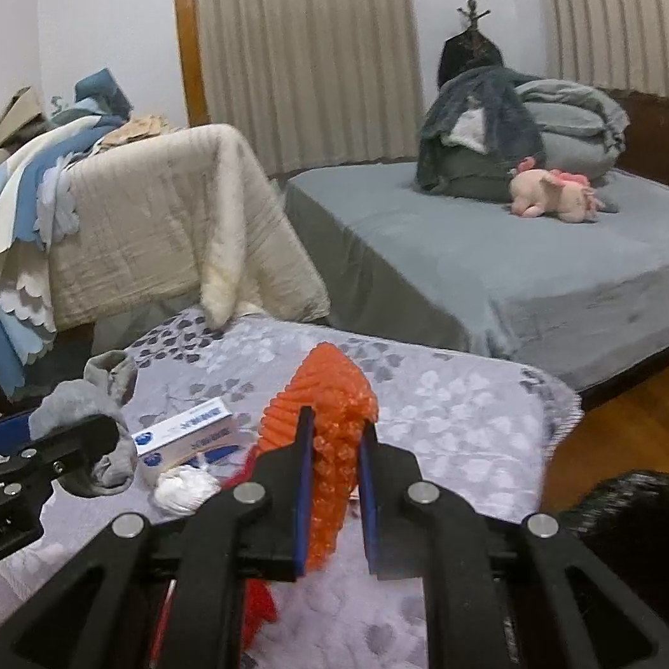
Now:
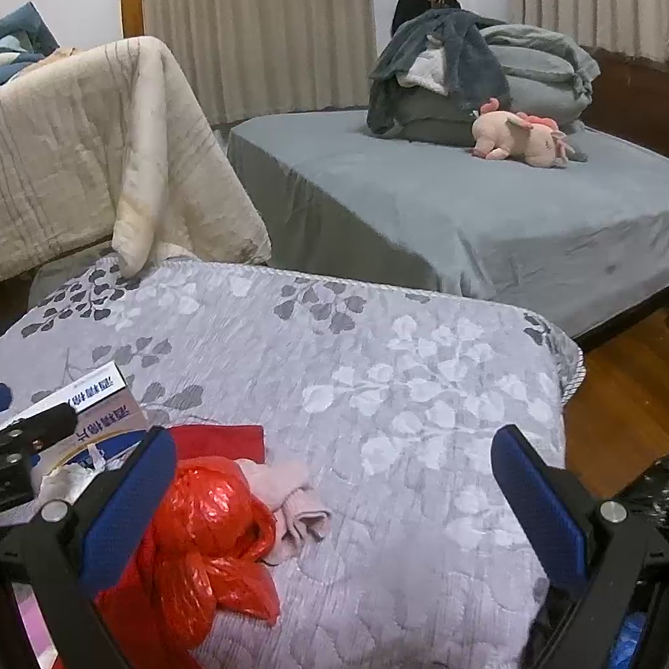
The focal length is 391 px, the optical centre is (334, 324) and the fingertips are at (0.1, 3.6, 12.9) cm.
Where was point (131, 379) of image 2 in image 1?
[230, 409]
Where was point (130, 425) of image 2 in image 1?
[228, 441]
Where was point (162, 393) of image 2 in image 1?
[248, 421]
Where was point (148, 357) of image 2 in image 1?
[236, 394]
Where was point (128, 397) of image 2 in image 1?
[231, 421]
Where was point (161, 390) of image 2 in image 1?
[247, 418]
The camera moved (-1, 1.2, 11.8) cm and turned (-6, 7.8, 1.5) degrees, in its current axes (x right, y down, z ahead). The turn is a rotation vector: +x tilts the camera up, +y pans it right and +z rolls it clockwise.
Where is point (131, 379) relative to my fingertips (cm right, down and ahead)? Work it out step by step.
Same point in image 1: (230, 409)
Lens distortion: too large to triangulate
Depth ≈ 29.4 cm
Right of the camera ≈ -17.1 cm
Down from the camera ≈ 4.6 cm
Offset = (right, down, depth) - fingertips = (-17.1, 4.6, 29.4) - (0.1, 3.6, 12.9) = (-17.2, 1.0, 16.5) cm
If I closed now, would that point be between the fingertips? no
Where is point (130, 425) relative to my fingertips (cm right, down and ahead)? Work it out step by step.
Same point in image 1: (228, 441)
Lens distortion: too large to triangulate
Depth ≈ 22.6 cm
Right of the camera ≈ -13.5 cm
Down from the camera ≈ 6.7 cm
Offset = (right, down, depth) - fingertips = (-13.5, 6.7, 22.6) - (0.1, 3.6, 12.9) = (-13.6, 3.1, 9.7) cm
If I closed now, would that point be between the fingertips? no
